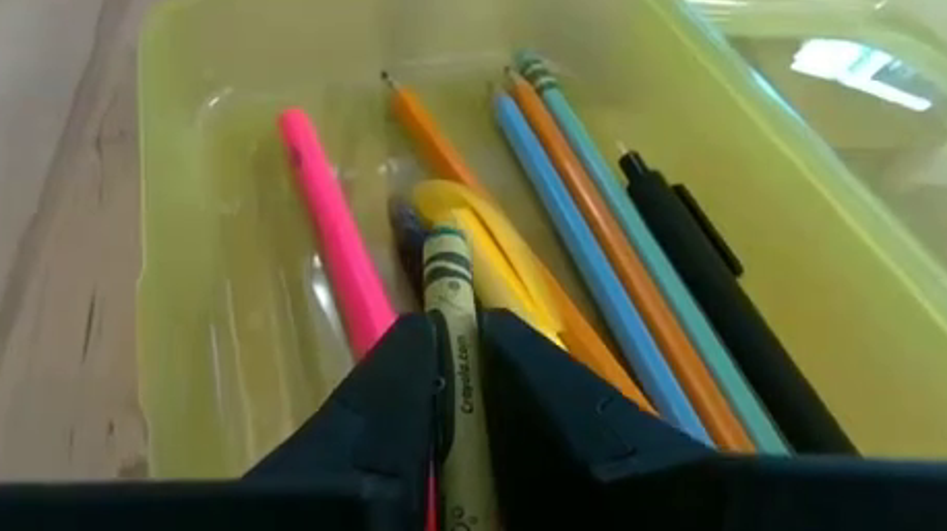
Which side should the gripper move toward to increase its distance from the black pen at pixel [724, 317]?
Answer: left
In the photo, does the pink marker at pixel [333, 251] sit to the right or to the left of the fingertips?
Answer: left
Express, in the camera's frame, the shift needed to bring the olive-green crayon at pixel [451, 337] to the location of the pink marker at pixel [333, 251]: left/right, up/down, forward/back. No need to be exact.
Answer: left by 22 mm; up by 10 mm; forward by 56 mm
To get the black pen at pixel [724, 317] over to the olive-green crayon at pixel [451, 337], would it have to move closer to the camera or farther from the camera?
Answer: closer
